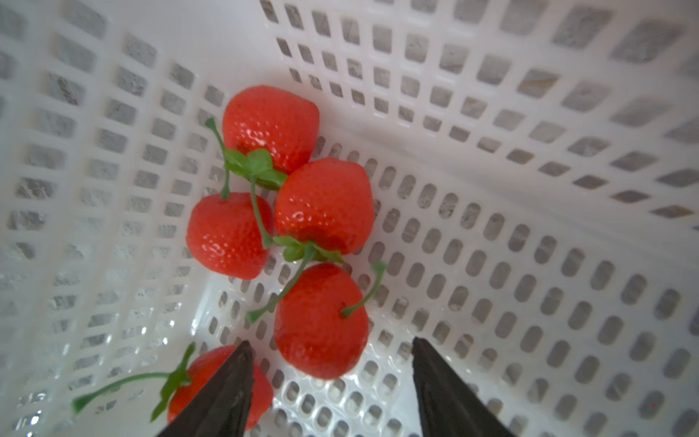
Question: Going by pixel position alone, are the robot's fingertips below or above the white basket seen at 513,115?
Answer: The robot's fingertips appear below the white basket seen at 513,115 in the shot.

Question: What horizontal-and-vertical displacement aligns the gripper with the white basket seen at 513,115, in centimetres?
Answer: Lining the jaws up with the white basket seen at 513,115 requires a translation of 5.6 centimetres to the right and 7.9 centimetres up.

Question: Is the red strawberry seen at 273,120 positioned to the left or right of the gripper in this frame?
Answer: Aligning the TCP with the red strawberry seen at 273,120 requires a shift to the left.

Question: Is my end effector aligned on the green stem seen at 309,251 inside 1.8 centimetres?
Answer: no

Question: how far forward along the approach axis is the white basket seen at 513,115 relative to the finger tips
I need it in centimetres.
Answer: Along the tool axis, the white basket seen at 513,115 sits beyond the tool tip by 2.1 centimetres.

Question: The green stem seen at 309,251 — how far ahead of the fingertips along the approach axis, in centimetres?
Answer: Depth-wise, along the approach, the green stem seen at 309,251 lies in front of the fingers by 1.5 centimetres.

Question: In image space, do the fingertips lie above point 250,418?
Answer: Yes.

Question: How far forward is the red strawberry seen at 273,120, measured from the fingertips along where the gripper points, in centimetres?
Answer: The gripper's remaining advance to be level with the red strawberry seen at 273,120 is 4.0 centimetres.

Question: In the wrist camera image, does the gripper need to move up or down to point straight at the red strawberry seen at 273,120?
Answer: The gripper, to aim squarely at the red strawberry seen at 273,120, must move in the image up.

